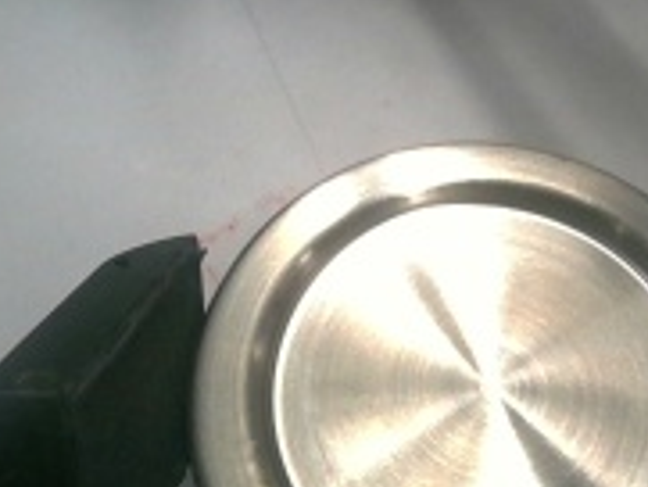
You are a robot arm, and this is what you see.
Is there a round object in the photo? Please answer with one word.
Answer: Yes
Guess how far the metal lid at <488, 410> is from the lens.
Answer: 0.078 m
Work out how far pixel <37, 478> is from the camera's viewpoint.
Answer: 0.066 m
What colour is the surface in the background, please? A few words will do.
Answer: Light grey or off-white
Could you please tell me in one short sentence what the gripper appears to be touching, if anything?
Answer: The dark gripper finger appears to be touching or right beside the rim of a round, shiny metal object.
Need depth of pixel <585, 98> from the camera.
Answer: 0.138 m
